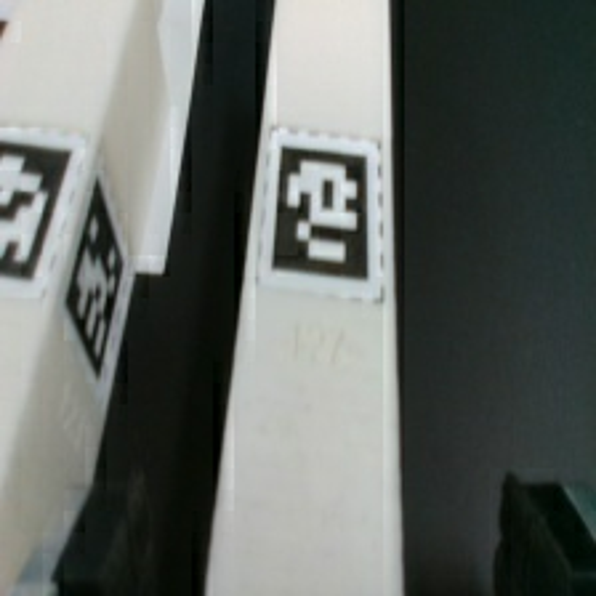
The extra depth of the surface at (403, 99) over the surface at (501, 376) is 0.035 meters.
